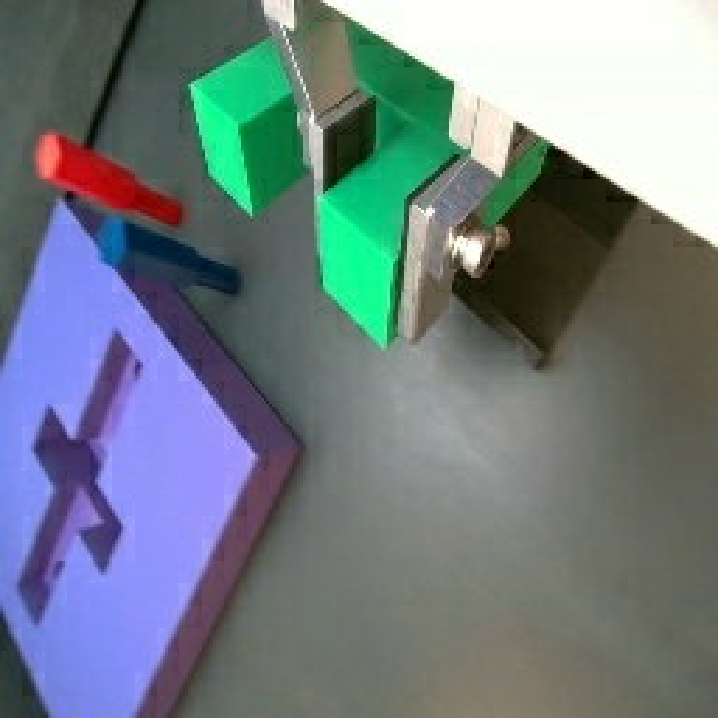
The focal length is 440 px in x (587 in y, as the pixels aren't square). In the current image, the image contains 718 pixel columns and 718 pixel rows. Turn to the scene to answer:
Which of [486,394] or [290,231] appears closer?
[486,394]

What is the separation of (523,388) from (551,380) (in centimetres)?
1.5

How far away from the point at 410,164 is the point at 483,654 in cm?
20.6

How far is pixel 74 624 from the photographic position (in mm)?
309

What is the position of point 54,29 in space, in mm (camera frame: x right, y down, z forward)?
(-246, -207, 361)

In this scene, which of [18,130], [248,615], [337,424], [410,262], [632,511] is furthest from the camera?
[18,130]

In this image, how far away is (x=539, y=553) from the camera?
0.23 m

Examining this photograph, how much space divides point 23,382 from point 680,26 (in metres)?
0.42

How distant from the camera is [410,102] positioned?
0.17m

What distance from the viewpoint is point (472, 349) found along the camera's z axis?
254mm

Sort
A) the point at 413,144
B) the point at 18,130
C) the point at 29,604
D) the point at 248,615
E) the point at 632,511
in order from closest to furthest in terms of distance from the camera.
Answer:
the point at 413,144 → the point at 632,511 → the point at 248,615 → the point at 29,604 → the point at 18,130

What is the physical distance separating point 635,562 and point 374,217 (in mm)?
190

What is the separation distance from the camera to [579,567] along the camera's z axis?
8.95 inches

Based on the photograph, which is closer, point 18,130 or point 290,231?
point 290,231

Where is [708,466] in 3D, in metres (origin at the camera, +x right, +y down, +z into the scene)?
(0.169, 0.037, 0.206)

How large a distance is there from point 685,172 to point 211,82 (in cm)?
16.5

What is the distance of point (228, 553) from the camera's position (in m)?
0.28

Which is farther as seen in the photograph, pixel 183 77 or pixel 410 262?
pixel 183 77

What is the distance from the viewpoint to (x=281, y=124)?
174mm

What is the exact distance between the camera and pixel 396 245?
5.23 inches

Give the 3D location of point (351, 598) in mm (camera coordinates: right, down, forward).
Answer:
(1, 113, 279)

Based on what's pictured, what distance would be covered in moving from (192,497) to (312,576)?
88mm

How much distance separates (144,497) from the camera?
0.28m
